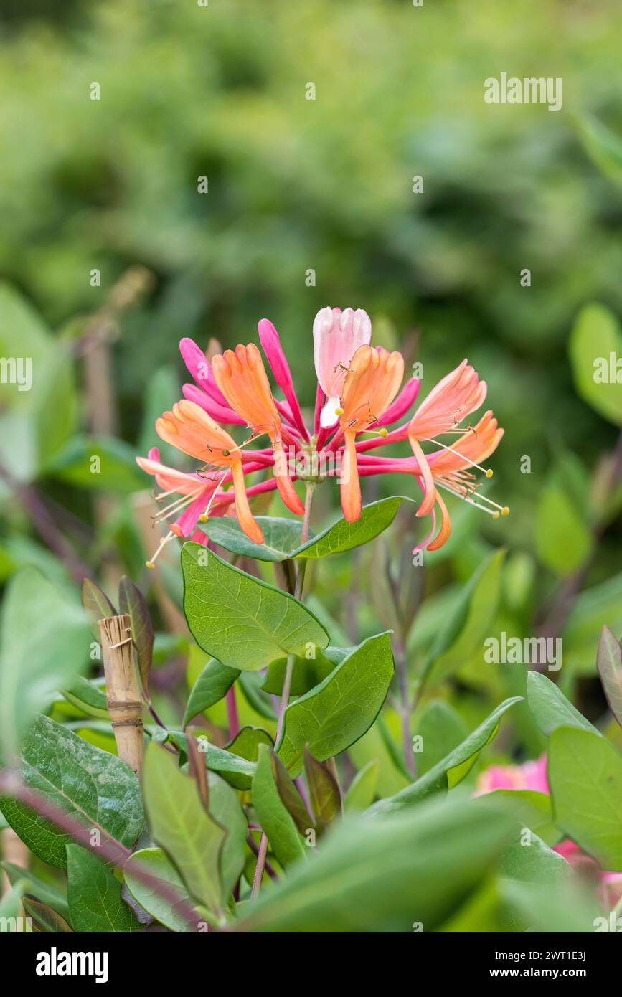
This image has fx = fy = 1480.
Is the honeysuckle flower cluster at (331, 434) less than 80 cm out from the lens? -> Yes.
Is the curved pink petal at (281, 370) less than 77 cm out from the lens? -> Yes.
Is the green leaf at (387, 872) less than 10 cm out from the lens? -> No.
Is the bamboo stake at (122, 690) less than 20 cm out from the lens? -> No.
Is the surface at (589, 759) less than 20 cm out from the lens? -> No.
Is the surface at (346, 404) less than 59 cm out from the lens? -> Yes.
